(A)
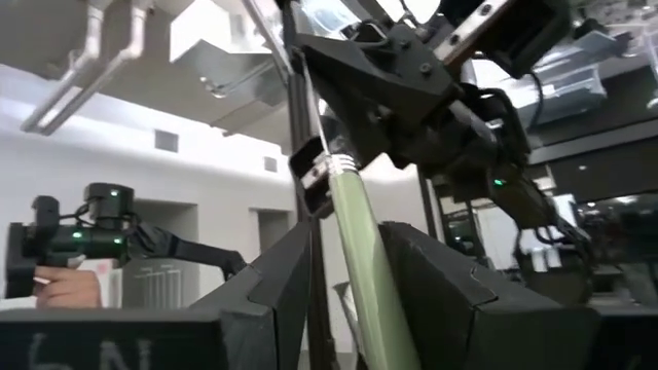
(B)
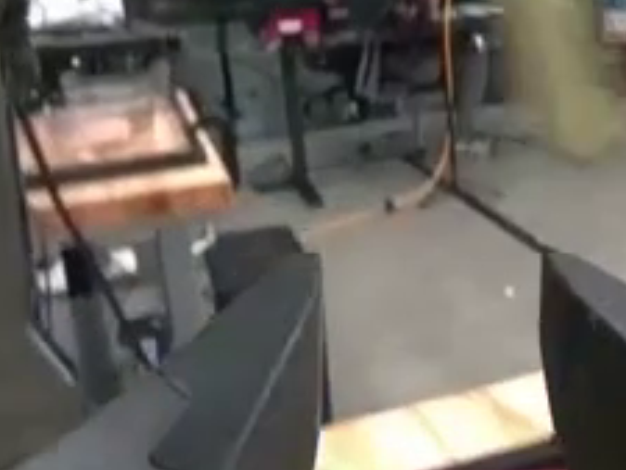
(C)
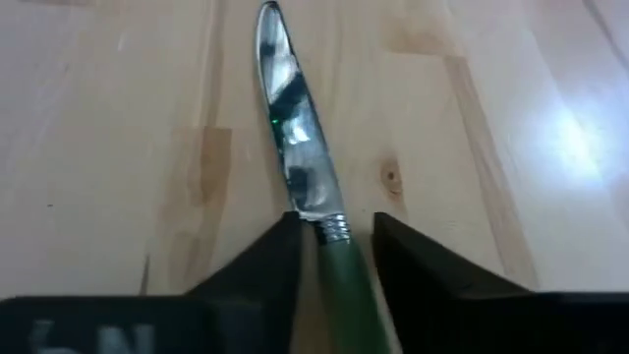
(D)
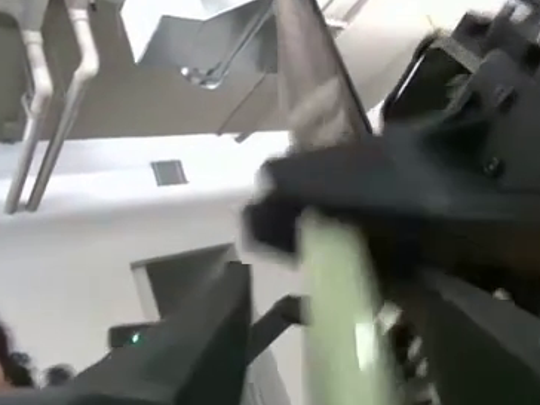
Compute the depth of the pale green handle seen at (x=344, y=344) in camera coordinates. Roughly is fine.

92 mm

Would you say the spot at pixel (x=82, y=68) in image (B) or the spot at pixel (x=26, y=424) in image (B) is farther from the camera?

the spot at pixel (x=82, y=68) in image (B)

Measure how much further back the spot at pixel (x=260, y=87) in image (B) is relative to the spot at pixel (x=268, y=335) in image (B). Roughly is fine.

4375 mm

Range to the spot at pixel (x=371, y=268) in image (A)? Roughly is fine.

97 mm

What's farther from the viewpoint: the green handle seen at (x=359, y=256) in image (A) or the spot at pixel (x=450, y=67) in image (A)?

the spot at pixel (x=450, y=67) in image (A)

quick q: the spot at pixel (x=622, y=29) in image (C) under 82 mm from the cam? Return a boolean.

false

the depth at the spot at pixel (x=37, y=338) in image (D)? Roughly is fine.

3215 mm

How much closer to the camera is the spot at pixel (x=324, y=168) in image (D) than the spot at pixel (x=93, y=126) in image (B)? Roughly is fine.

1826 mm

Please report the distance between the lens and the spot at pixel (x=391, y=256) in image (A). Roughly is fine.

102 mm

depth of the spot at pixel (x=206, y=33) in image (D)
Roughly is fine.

2457 mm

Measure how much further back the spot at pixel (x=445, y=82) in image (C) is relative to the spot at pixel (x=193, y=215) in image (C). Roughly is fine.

29 mm

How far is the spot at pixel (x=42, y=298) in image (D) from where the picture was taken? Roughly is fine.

3325 mm

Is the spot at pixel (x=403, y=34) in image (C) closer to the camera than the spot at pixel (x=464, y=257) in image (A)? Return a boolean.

false

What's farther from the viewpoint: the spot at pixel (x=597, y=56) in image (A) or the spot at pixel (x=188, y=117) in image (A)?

the spot at pixel (x=188, y=117) in image (A)

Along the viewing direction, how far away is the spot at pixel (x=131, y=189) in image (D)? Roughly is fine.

3891 mm

